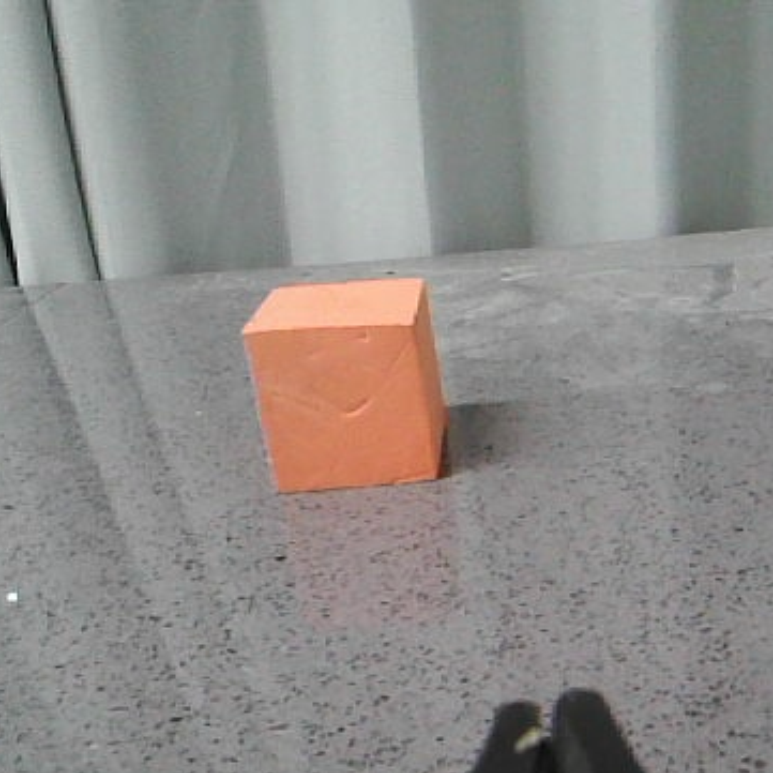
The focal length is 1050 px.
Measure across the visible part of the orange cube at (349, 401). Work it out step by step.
True size ≈ 8.0 cm
Edge pixels: (330, 285), (364, 485)
Apparent size = √((364 - 330)² + (485 - 285)²) = 203 px
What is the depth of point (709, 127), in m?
0.691
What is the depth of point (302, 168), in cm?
70.3
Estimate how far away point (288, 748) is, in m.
0.257
